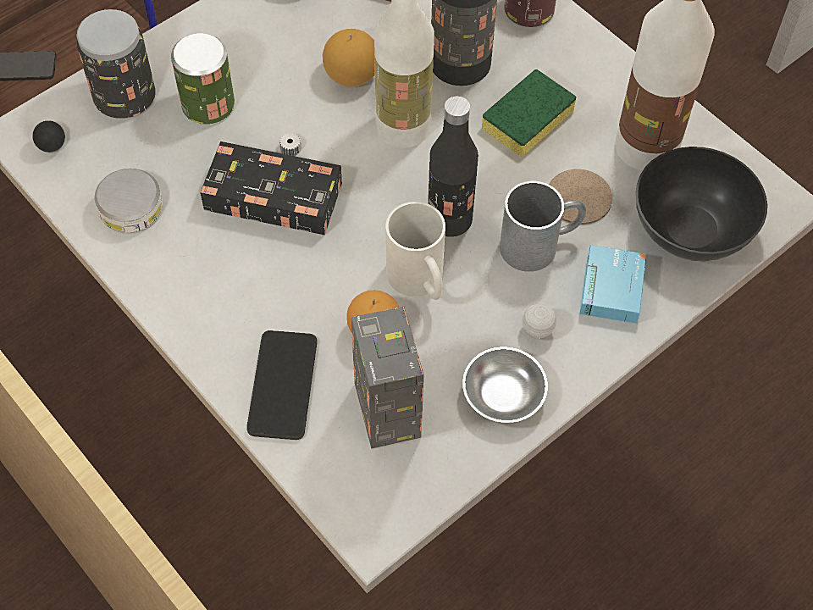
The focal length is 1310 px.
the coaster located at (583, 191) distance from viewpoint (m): 1.76
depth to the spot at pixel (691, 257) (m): 1.66
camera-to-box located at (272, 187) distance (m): 1.72
